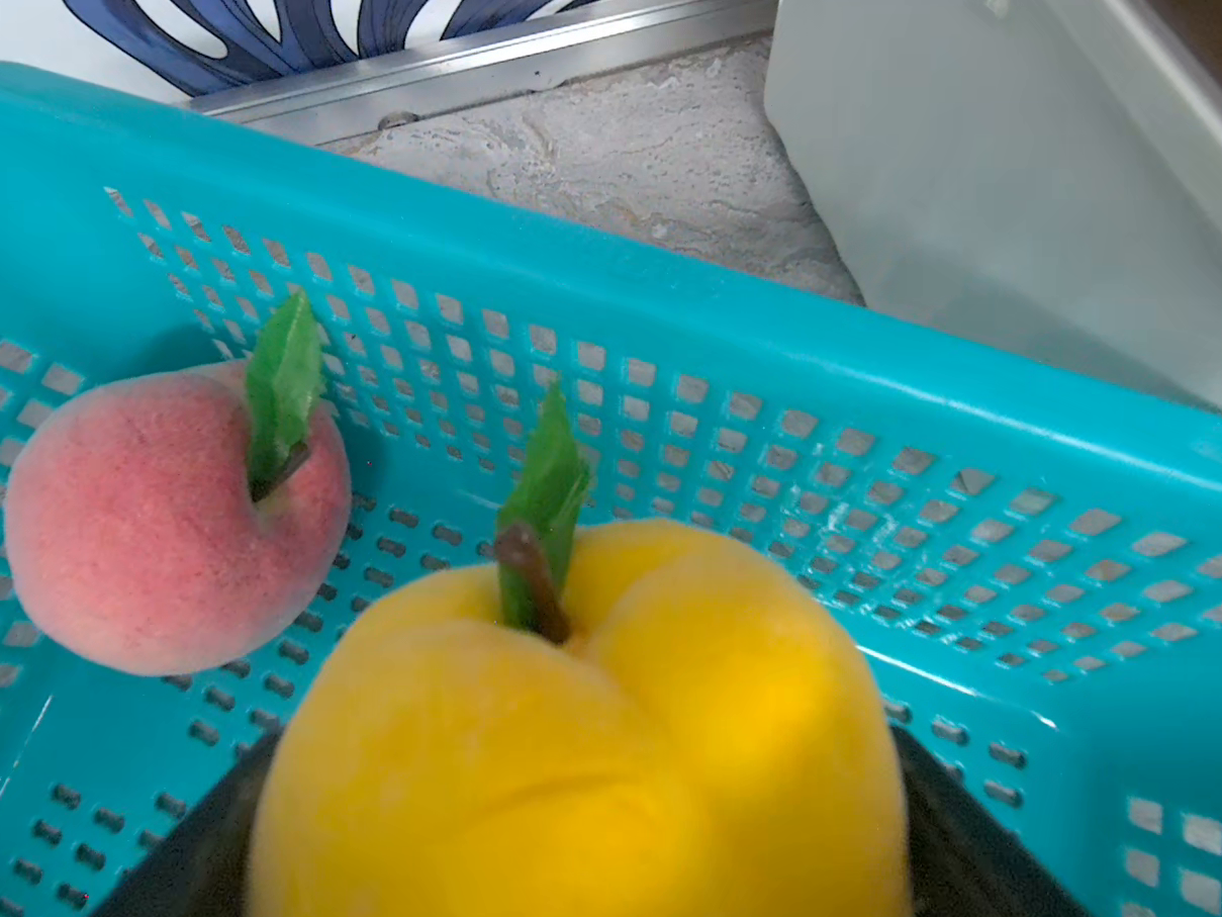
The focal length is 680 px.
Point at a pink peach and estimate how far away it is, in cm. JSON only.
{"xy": [174, 537], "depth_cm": 14.5}
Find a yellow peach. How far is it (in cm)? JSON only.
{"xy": [583, 759], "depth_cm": 6.2}
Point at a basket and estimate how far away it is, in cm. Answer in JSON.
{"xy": [58, 127], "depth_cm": 14.5}
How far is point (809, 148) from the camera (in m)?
0.223
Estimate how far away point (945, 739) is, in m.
0.182
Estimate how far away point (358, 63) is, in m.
0.297
